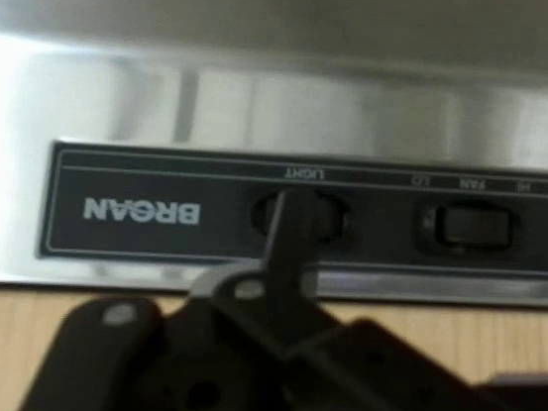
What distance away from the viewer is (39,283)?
0.197 metres

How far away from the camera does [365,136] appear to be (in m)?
0.200

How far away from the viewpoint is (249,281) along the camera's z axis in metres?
0.117

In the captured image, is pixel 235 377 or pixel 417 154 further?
pixel 417 154

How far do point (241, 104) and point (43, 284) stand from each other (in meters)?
0.068

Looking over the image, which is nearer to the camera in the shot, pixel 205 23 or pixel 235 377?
pixel 235 377

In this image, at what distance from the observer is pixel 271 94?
7.95 inches

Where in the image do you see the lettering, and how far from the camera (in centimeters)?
[304,174], 19.9 centimeters

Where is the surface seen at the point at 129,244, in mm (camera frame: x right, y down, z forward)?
(-37, 10, 197)

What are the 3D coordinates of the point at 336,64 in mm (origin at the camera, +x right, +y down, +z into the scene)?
(17, -39, 200)

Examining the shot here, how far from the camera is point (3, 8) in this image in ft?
0.635

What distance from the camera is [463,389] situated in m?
0.085

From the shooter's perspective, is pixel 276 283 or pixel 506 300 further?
pixel 506 300

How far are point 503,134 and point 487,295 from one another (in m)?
0.046

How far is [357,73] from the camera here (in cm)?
20.1

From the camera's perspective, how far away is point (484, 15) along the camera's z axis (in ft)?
0.588

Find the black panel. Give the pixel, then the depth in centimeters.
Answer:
(386, 225), 19.6 centimeters

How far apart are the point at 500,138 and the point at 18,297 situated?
0.441ft

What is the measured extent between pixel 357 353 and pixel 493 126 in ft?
0.412

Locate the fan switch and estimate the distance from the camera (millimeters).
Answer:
[476,225], 190 millimeters

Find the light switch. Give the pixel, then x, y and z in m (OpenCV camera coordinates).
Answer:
(330, 218), at (0.015, 0.003, 0.194)
